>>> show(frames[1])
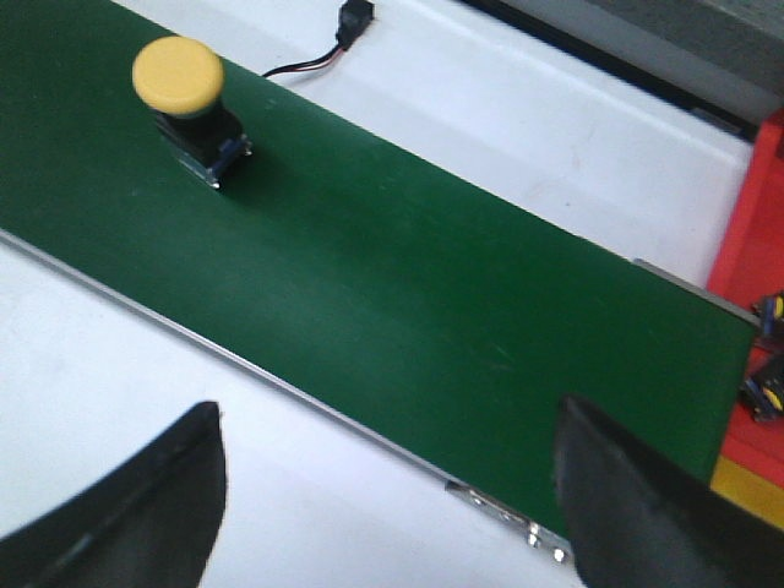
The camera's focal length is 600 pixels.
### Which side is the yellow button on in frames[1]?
Left

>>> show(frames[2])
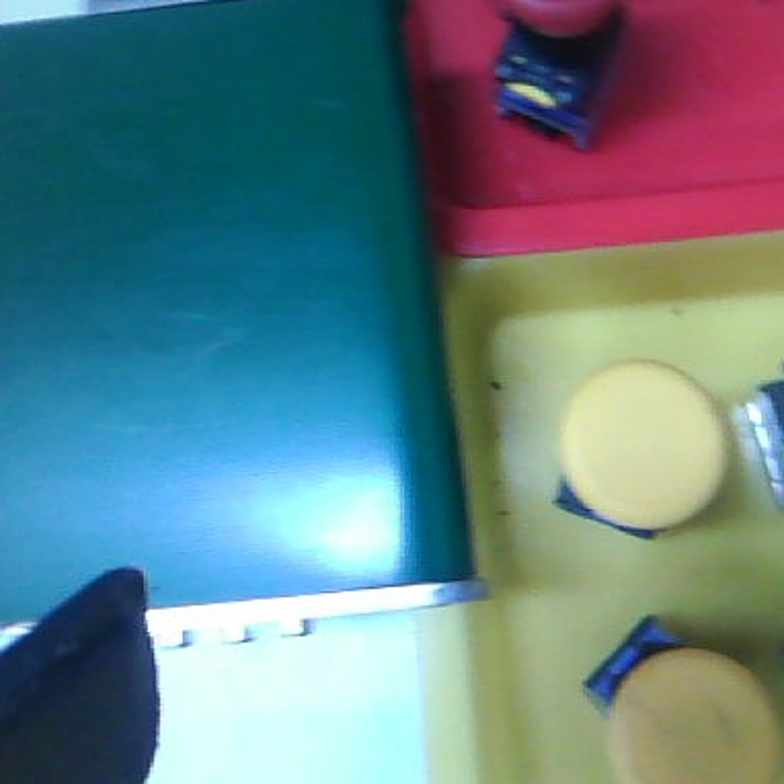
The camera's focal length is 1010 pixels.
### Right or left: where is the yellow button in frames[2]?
Right

